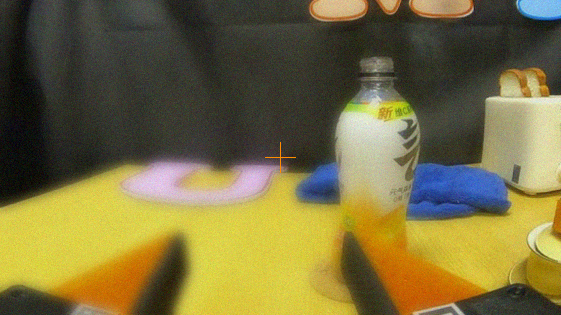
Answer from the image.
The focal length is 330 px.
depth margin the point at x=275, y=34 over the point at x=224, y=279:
38.1 centimeters
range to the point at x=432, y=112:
68.7 centimeters
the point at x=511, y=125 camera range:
46.6 centimeters
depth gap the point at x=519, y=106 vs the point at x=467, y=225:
6.6 centimeters
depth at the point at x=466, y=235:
33.8 centimeters
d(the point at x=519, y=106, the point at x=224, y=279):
51.0 centimeters
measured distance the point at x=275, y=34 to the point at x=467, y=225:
56.2 centimeters
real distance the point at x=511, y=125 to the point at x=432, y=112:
23.5 centimeters
